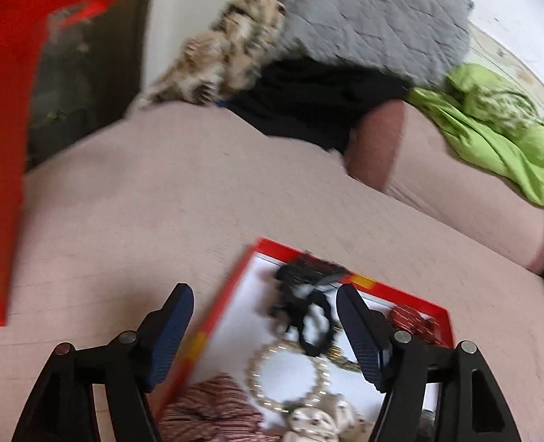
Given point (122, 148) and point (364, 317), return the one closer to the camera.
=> Point (364, 317)
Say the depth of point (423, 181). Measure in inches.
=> 19.3 inches
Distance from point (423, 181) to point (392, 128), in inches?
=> 5.5 inches
